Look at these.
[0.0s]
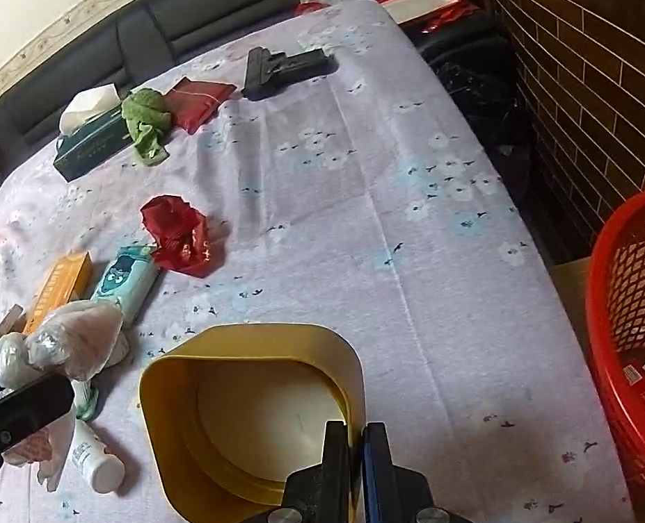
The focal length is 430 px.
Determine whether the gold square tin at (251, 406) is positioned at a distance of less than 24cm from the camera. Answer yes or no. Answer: yes
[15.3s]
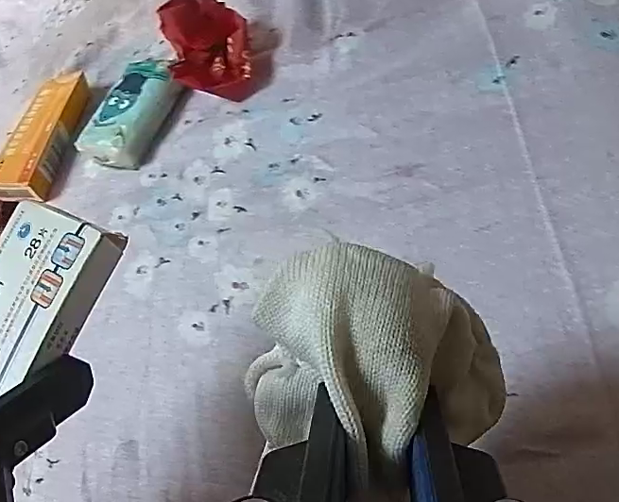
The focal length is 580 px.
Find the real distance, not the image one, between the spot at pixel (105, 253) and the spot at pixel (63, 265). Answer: 1.4cm
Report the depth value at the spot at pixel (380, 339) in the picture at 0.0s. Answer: 24.5cm
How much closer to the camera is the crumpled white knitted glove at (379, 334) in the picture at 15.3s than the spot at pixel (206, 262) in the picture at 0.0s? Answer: 21.8cm
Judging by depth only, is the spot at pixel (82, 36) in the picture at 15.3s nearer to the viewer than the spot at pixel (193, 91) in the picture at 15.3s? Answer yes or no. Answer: no
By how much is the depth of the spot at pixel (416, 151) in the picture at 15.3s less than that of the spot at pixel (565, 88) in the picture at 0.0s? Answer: 45.9cm
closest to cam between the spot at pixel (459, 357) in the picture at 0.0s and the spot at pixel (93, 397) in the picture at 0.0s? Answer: the spot at pixel (459, 357) in the picture at 0.0s
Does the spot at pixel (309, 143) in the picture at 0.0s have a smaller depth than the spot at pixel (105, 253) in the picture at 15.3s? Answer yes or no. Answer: no
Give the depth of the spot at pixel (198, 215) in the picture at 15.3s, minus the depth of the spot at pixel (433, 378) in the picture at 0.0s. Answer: 8.0cm
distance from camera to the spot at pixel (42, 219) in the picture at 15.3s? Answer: 18.3cm
